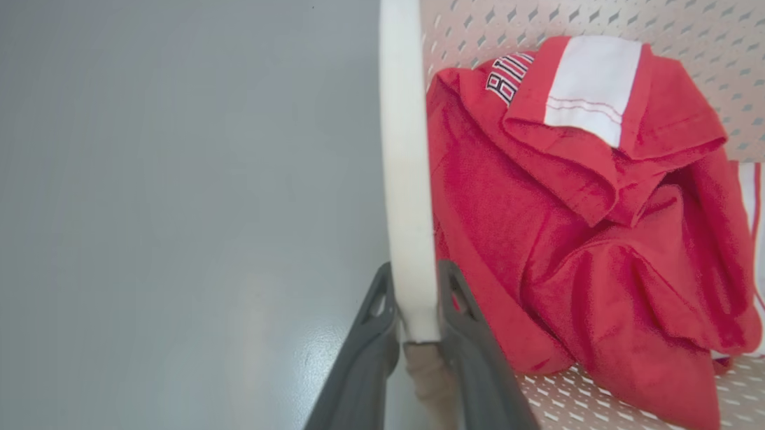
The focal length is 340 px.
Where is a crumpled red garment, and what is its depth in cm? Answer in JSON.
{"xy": [587, 215], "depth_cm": 16.7}
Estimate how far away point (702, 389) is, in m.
0.14
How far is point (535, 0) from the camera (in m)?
0.17
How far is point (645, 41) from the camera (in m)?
0.20
